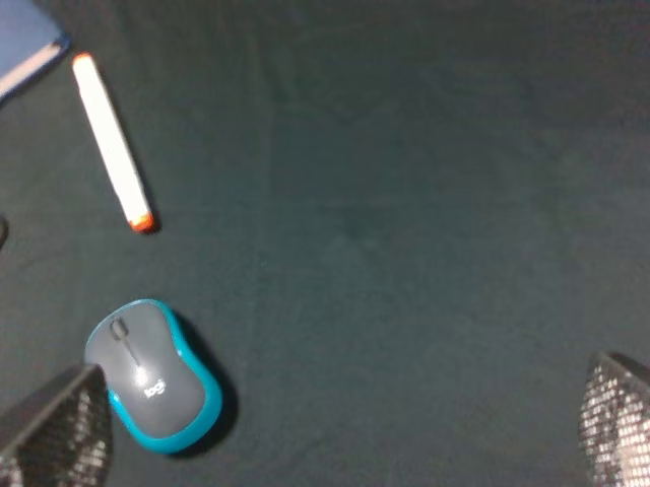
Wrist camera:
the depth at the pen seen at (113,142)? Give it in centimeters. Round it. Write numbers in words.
forty-four centimetres
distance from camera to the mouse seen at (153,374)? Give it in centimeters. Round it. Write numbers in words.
thirty-five centimetres
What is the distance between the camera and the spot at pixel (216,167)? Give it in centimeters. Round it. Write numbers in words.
forty-four centimetres
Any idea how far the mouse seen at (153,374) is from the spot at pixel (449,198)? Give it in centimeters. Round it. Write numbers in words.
twenty-two centimetres
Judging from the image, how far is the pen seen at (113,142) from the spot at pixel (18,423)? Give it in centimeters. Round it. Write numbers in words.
thirty-seven centimetres
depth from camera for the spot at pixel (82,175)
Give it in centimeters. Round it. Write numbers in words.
forty-four centimetres
